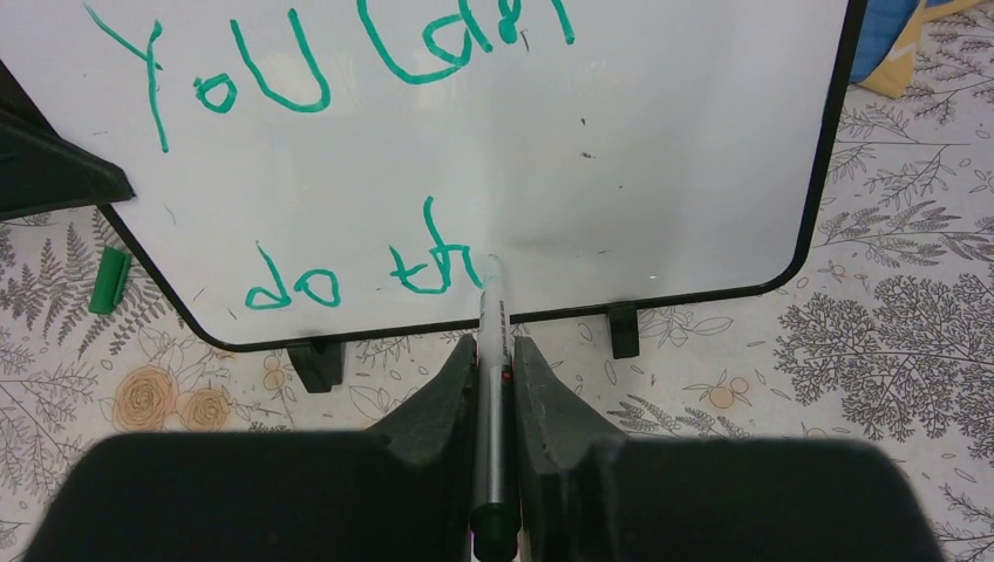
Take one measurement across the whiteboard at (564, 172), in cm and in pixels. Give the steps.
Real size ≈ 28.2 cm
Endpoints: (127, 172), (811, 172)
Apparent size = 811 - 127 = 684 px
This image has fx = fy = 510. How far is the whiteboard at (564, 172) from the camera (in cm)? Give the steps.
Depth = focal length × real size / apparent size = 510 × 28.2 / 684 = 21.0 cm
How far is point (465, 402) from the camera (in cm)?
9.6
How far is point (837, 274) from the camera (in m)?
0.26
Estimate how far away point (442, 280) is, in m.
0.24
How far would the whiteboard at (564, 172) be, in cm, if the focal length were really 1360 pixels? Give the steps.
Depth = focal length × real size / apparent size = 1360 × 28.2 / 684 = 56.1 cm
